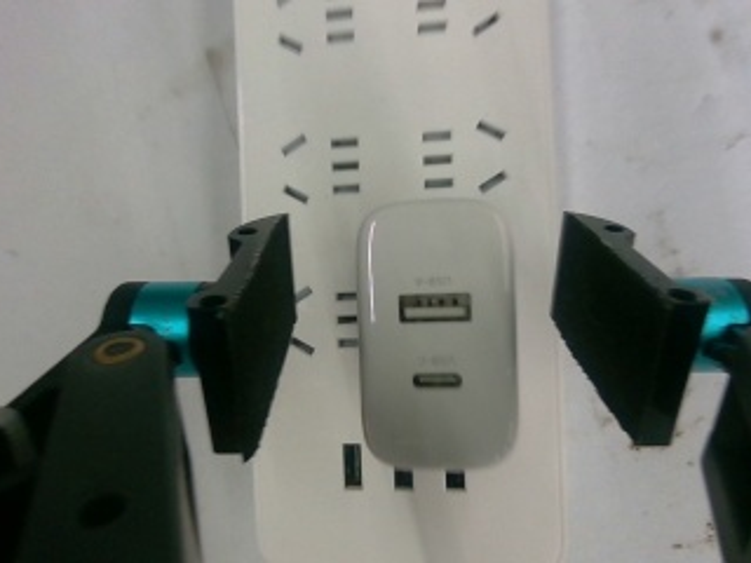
(1) How wide do my fingers need to spread to hold the white charger at (435, 252)?
Solution: Approx. 1.5 in
(2) Distance from the white power strip at (397, 90) to the white charger at (435, 252)?
Solution: Approx. 1.9 in
(3) In the real world, how long is the white charger at (435, 252)?
Solution: Approx. 2.6 in
(4) Tell me the distance between the camera and the white charger at (435, 252).
Solution: Approx. 5.0 in
(5) Find the distance between the white power strip at (397, 90) and the camera.
Solution: Approx. 5.4 in
